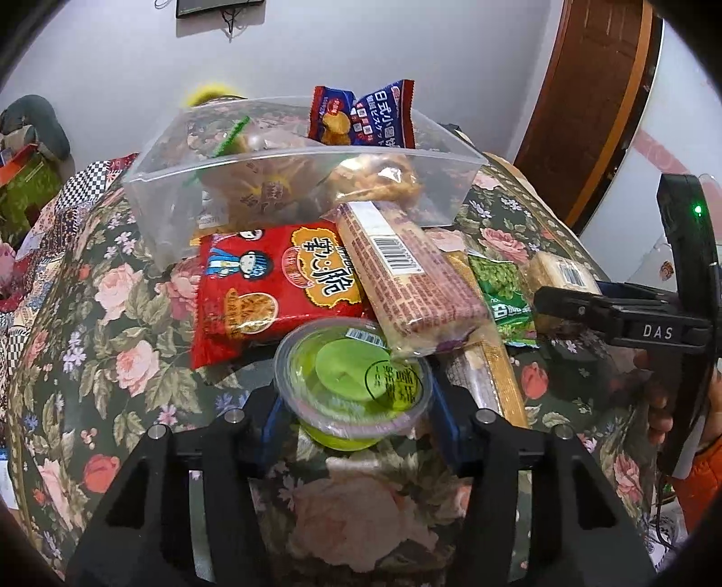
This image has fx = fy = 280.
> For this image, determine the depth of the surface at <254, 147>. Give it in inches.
Maybe 5.4 in.
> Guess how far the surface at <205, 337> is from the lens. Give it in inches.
Around 4.4 in.
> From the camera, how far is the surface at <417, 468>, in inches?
Around 4.3 in.
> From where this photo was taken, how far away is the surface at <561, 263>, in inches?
Depth: 7.0 in.
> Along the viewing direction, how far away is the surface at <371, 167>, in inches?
About 6.4 in.
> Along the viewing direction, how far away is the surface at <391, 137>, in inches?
Approximately 9.0 in.
